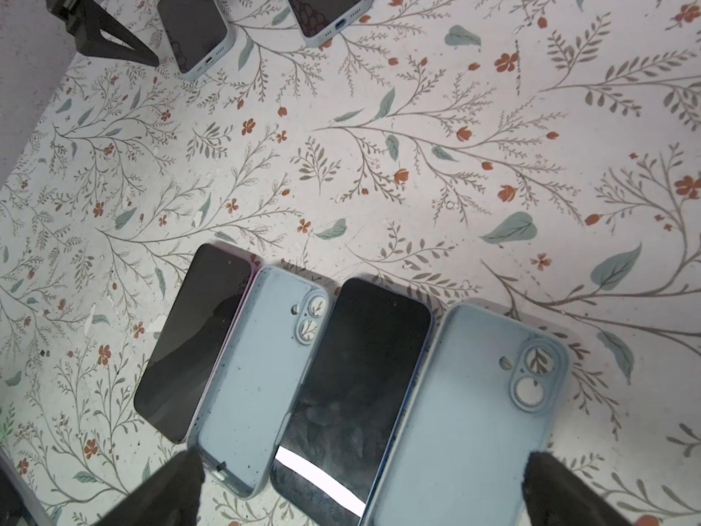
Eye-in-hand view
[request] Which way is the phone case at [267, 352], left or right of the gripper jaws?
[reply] left
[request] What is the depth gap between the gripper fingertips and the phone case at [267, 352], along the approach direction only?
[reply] about 14.8 centimetres
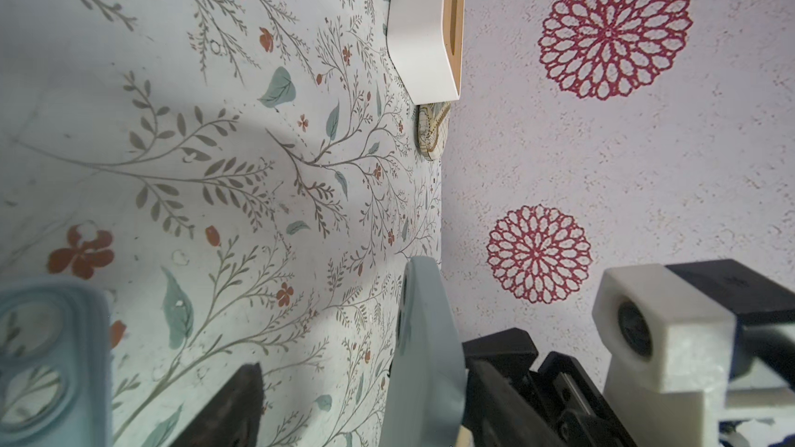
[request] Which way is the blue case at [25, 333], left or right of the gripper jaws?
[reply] left
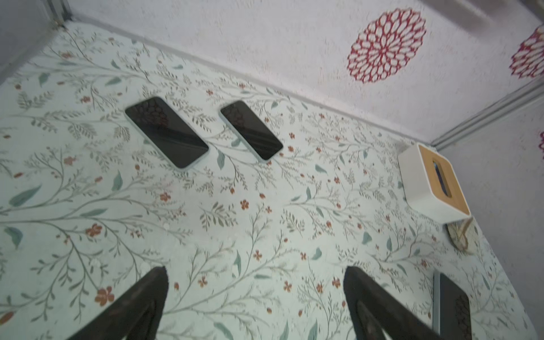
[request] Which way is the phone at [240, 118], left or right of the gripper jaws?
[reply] left
